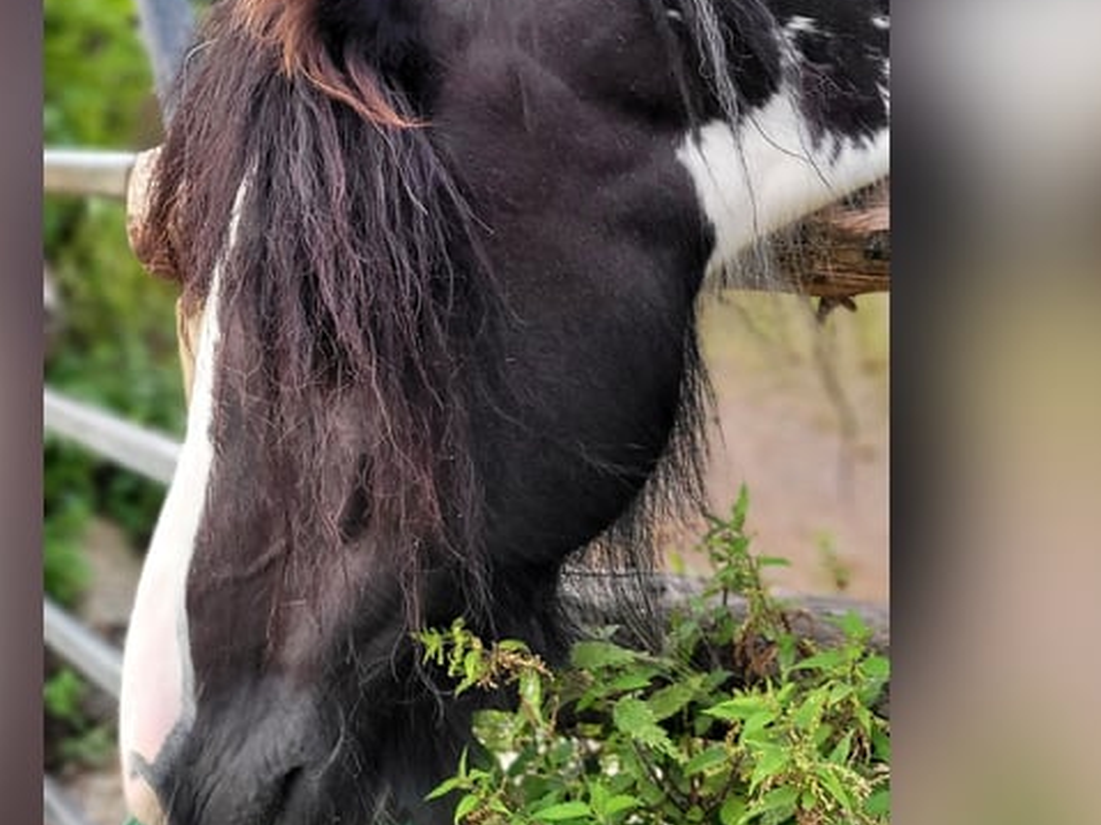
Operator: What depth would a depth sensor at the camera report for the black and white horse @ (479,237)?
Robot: I'd say 1.17 m.
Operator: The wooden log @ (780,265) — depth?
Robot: It's 1.37 m away.
